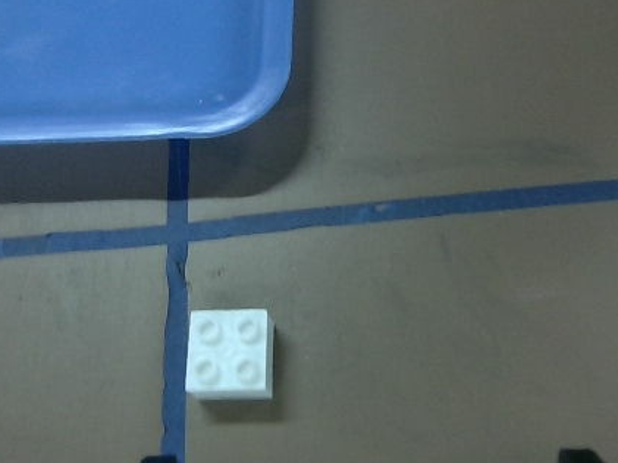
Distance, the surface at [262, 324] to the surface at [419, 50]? Straight line: 0.163 metres.
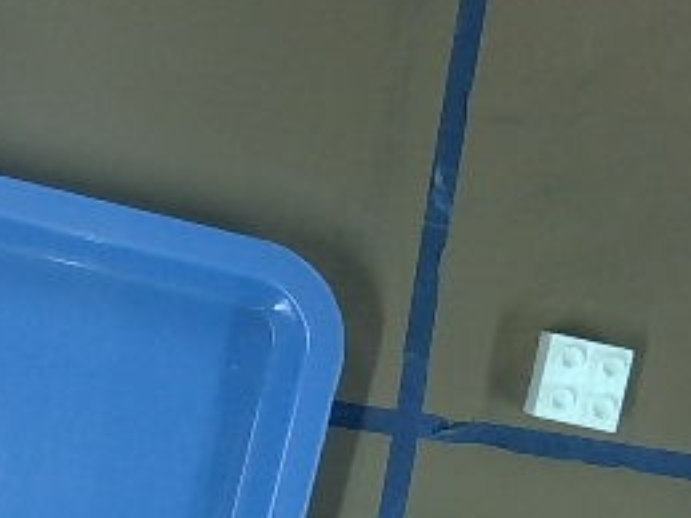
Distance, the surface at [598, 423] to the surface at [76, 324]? Straight line: 0.200 metres.
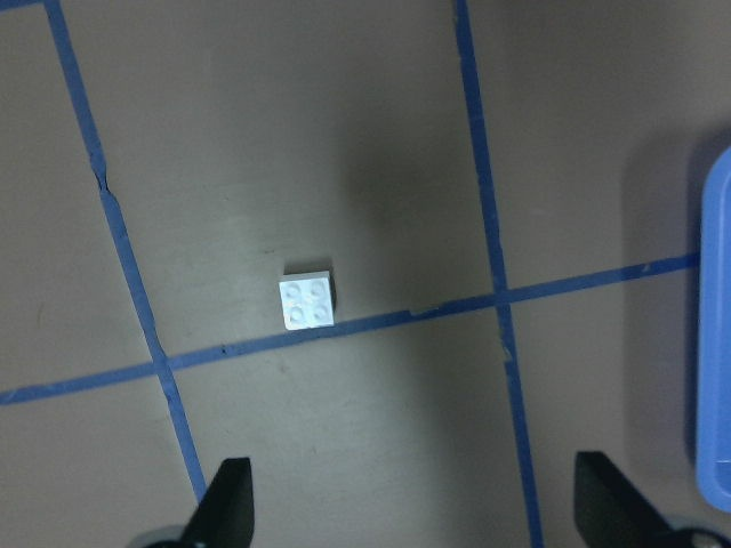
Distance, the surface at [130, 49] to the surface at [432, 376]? Straight line: 0.291 metres.
